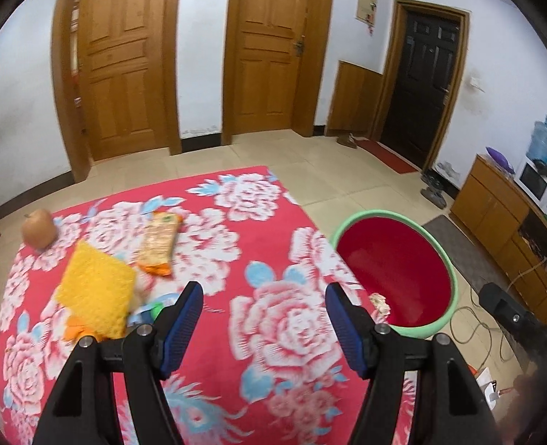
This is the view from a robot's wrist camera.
the spot at x=367, y=95 depth (from camera) (mm): 2103
red floral-print tablecloth position in the image: x=233, y=248
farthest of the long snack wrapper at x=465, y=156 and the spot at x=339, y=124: no long snack wrapper in view
the spot at x=357, y=261 observed depth (mm): 447
